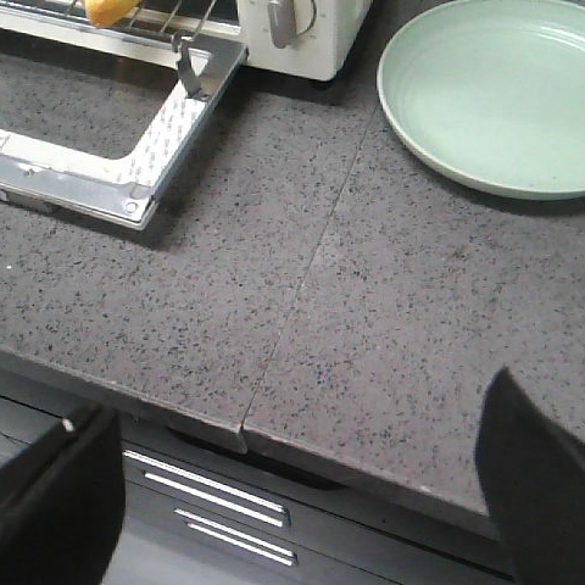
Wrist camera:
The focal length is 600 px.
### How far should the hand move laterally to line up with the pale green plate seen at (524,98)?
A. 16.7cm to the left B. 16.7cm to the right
B.

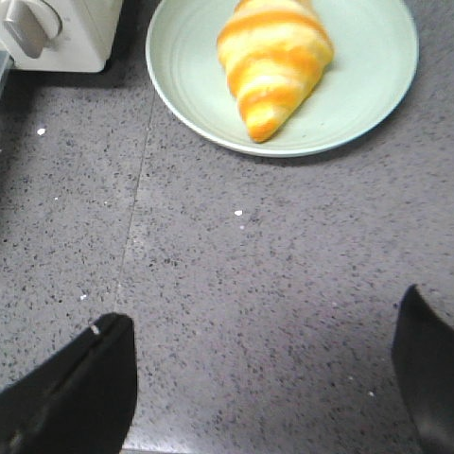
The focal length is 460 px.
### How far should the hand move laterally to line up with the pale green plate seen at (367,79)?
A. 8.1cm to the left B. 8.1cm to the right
B.

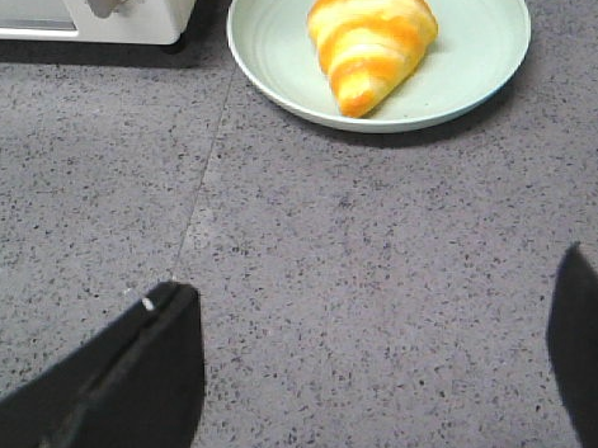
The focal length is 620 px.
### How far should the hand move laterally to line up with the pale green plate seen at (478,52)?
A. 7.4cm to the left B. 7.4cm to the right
B.

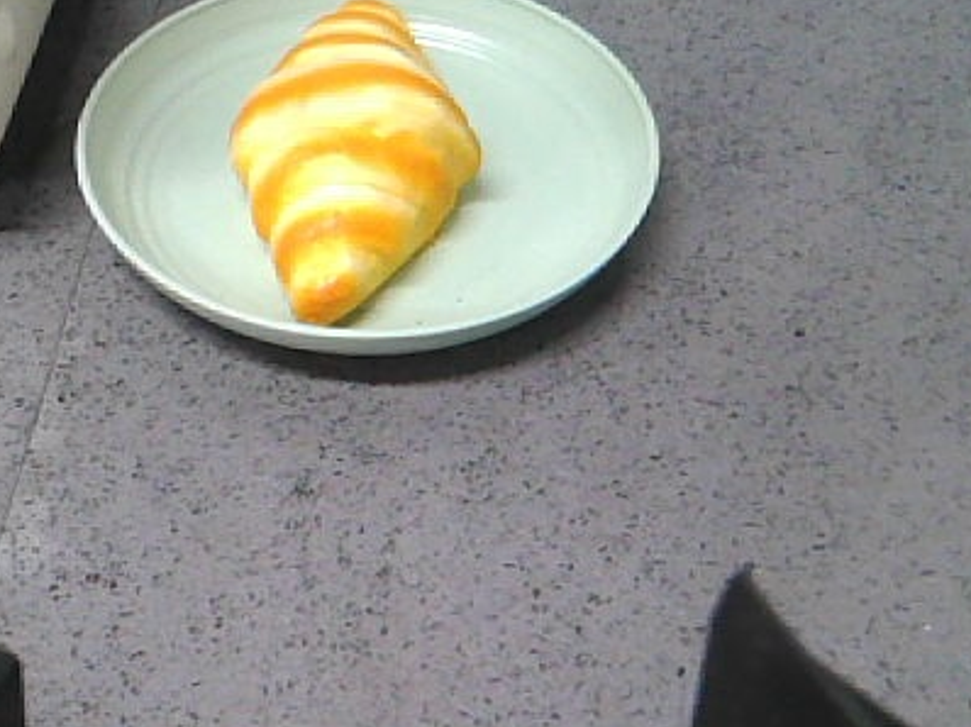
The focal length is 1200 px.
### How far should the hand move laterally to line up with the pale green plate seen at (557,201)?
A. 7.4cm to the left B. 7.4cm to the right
B.

